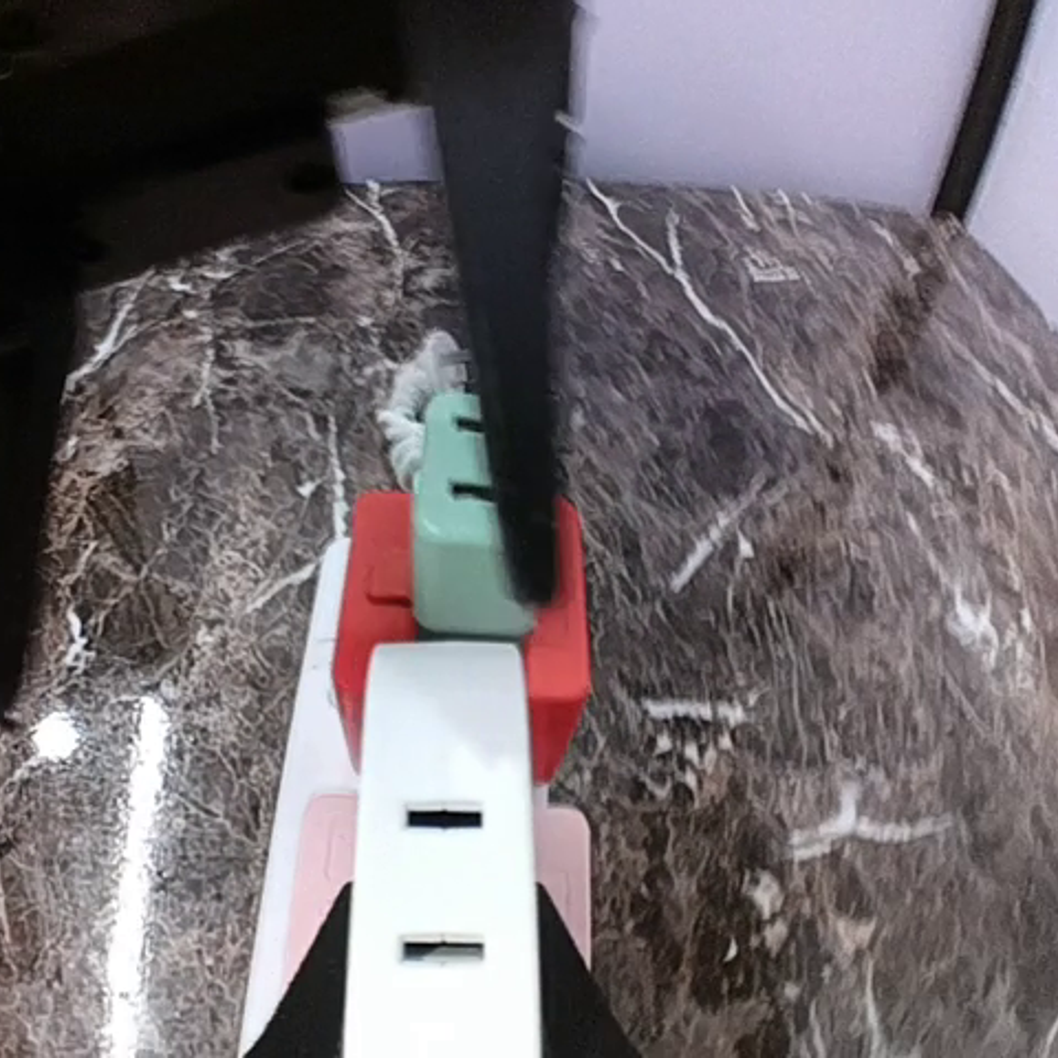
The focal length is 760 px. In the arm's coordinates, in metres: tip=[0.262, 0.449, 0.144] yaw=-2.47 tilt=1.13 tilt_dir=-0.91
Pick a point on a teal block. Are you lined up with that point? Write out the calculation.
Teal block: pixel (459, 567)
Going straight down, the gripper lands at: (444, 914)
Offset right in the picture ≈ 0.003 m
Offset up in the picture ≈ 0.067 m
Picture right, in the arm's axes = (cos(yaw), sin(yaw)) = (cos(-2.47), sin(-2.47)) = (-0.783, -0.622)
Picture up, in the arm's axes = (-sin(yaw), cos(yaw)) = (0.622, -0.783)
Move = offset right * picture right + offset up * picture up = 0.003 * (-0.783, -0.622) + 0.067 * (0.622, -0.783) = (0.039, -0.054) m
New position = tip + move = (0.262, 0.449) + (0.039, -0.054) = (0.301, 0.395) m
Distance to move = sqrt(0.039^2 + (-0.054)^2) = 0.067 m
Lined up (within 0.02 m)? 0.067 >= 0.02, so no
